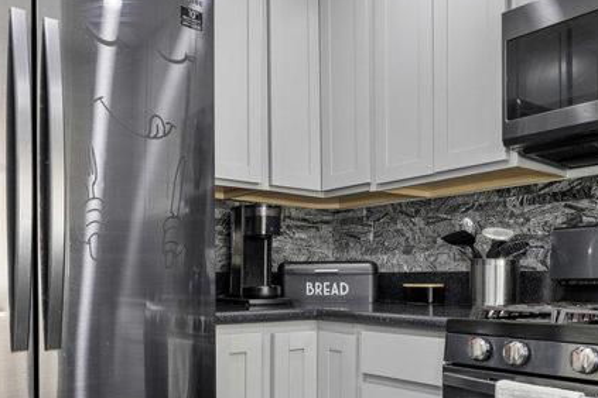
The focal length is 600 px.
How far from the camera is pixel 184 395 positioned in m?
1.59

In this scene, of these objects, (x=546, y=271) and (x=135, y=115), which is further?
(x=546, y=271)

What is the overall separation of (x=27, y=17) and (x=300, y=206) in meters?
1.67

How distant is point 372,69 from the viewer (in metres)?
2.55

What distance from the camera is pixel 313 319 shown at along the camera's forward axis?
2161 mm

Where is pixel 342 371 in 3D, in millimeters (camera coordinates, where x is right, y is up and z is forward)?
(157, -627, 2064)

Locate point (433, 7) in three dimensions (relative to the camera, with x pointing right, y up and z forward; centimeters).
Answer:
(49, 68, 232)

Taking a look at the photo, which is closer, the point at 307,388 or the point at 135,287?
the point at 135,287

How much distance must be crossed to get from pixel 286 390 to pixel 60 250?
1009 millimetres

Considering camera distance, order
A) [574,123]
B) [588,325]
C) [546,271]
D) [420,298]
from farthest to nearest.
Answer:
[420,298] → [546,271] → [574,123] → [588,325]

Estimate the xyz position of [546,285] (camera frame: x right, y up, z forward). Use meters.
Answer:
(0.87, -0.32, 2.08)

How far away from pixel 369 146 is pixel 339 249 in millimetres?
712

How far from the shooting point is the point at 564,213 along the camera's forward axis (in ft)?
7.02

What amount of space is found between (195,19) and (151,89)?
275mm

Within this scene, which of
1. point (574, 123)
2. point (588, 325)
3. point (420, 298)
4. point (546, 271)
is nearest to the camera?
point (588, 325)

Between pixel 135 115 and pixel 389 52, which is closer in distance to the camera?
pixel 135 115

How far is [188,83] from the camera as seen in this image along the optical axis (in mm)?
1720

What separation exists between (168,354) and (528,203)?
146 centimetres

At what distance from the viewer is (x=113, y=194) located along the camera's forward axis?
1.52 metres

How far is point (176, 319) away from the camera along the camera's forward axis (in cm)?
159

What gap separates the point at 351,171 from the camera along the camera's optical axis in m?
2.59

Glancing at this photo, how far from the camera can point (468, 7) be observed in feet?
7.20

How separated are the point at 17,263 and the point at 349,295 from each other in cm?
131
